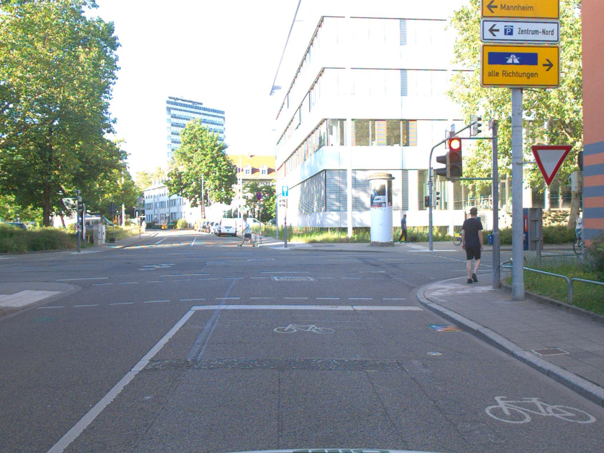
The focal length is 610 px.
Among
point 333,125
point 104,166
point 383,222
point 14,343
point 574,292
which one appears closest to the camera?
point 14,343

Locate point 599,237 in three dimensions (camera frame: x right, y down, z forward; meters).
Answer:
(5.83, 0.21, 11.88)

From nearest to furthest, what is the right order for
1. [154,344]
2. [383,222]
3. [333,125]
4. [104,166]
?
1. [154,344]
2. [383,222]
3. [104,166]
4. [333,125]

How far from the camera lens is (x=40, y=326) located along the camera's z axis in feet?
32.9

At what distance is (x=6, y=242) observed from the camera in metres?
33.5

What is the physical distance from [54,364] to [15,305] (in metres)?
6.25

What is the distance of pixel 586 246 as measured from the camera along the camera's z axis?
11.8m

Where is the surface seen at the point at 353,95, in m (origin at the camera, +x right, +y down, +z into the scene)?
(4.04, -9.70, 47.20)

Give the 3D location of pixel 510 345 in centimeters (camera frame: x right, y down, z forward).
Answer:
(269, 146, 783)

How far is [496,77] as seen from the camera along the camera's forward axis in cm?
1107

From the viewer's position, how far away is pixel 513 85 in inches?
437

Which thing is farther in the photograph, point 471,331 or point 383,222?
point 383,222

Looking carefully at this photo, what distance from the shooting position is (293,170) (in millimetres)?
71573

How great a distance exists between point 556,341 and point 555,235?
1196 inches

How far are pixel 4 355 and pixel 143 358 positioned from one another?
1978 mm

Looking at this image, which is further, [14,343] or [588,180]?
[588,180]

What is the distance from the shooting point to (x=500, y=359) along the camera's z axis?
23.7 ft

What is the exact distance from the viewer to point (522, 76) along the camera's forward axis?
1110 cm

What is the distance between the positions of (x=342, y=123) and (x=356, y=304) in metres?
37.2

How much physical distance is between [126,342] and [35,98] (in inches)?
1062

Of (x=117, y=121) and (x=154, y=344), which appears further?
(x=117, y=121)

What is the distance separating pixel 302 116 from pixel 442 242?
92.9 ft

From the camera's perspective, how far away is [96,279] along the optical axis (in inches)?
707
